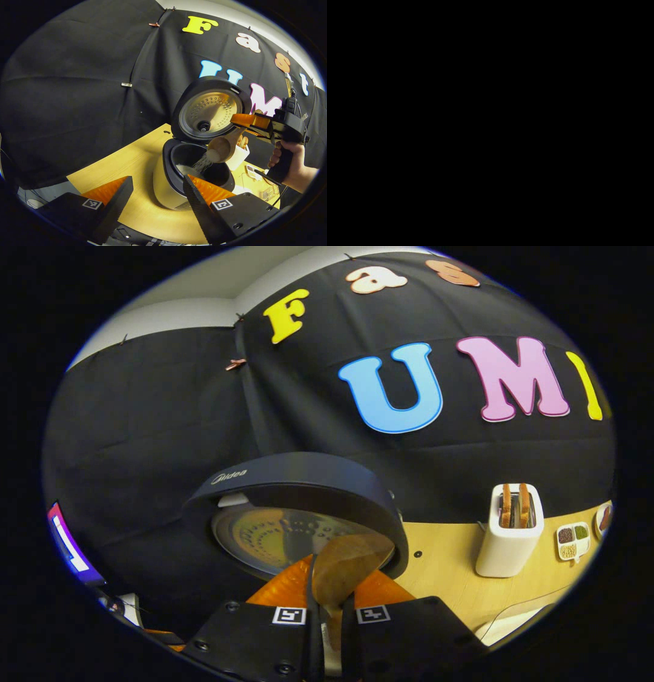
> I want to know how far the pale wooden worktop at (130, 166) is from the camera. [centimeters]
38.2
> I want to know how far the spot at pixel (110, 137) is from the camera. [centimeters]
91.8
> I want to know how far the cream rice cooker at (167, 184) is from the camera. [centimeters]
21.3
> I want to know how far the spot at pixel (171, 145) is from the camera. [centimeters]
33.7
